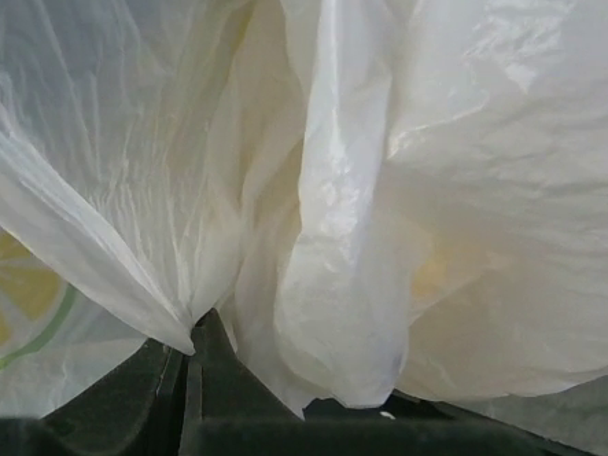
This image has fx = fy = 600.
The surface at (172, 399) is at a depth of 0.084 m.
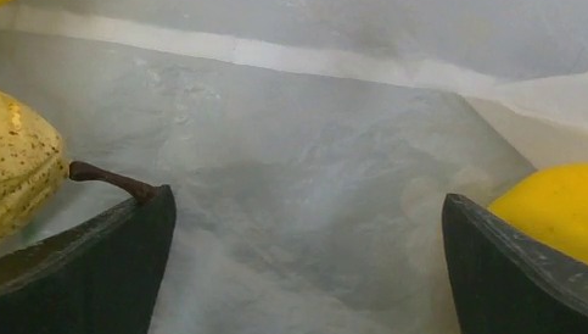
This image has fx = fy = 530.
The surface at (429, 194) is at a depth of 0.171 m.
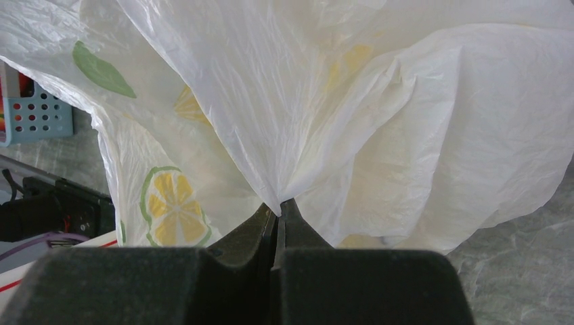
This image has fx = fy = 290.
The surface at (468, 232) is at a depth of 0.221 m.
